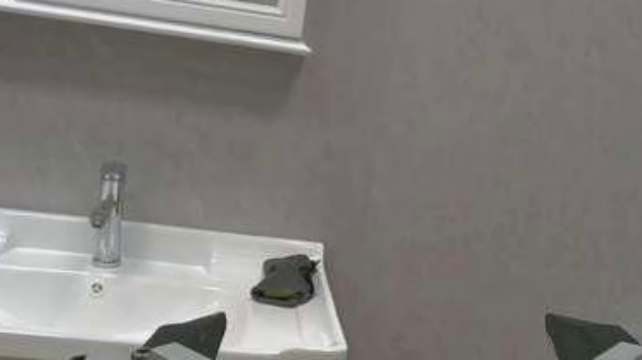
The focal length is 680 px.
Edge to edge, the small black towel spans 8.5 cm.
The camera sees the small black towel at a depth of 110.6 cm.
